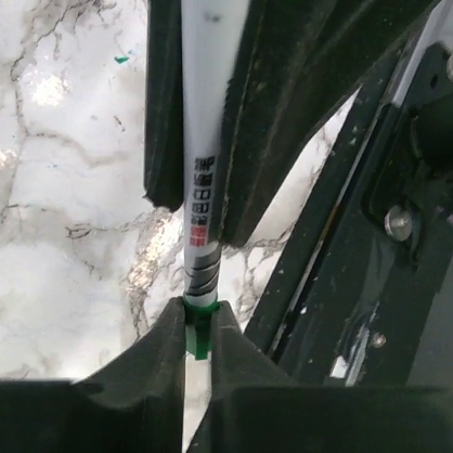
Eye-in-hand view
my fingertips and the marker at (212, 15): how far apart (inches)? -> roughly 4.0 in
